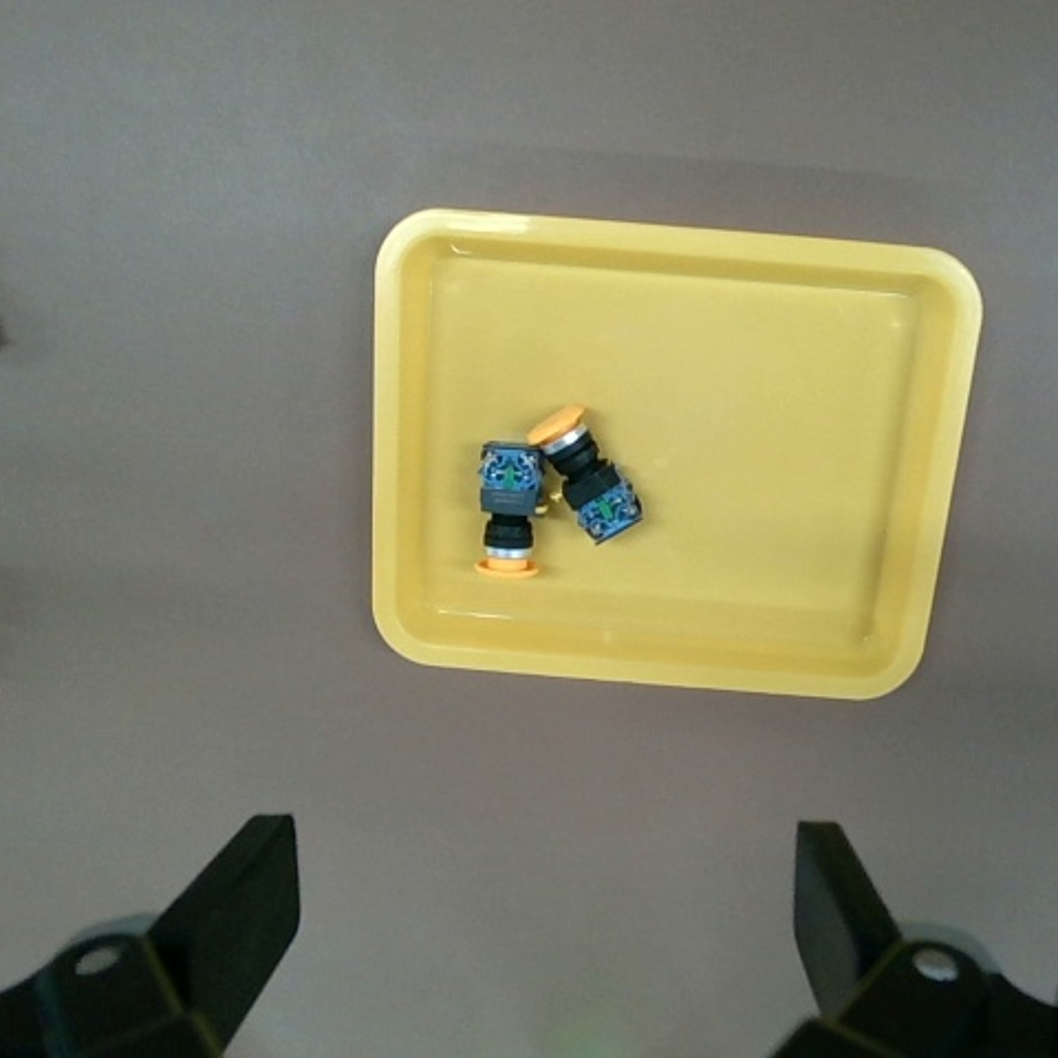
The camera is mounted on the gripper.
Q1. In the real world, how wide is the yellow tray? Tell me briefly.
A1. Probably around 33 cm.

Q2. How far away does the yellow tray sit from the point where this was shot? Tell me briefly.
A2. About 50 cm from the camera.

